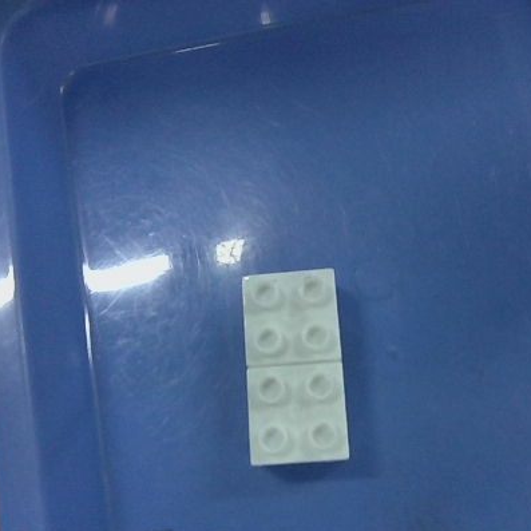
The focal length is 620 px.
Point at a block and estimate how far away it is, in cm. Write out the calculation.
Pixel: (296, 401)
Opposite edges: (294, 365), (300, 461)
Apparent span = sqrt((300 - 294)**2 + (461 - 365)**2) = 96 px
Real span ~ 3.1 cm
Distance = focal length * real span / apparent span = 620 * 3.1 / 96 = 20.0 cm
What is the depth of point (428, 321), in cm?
22.6
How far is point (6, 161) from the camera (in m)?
0.22
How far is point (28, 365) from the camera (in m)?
0.20
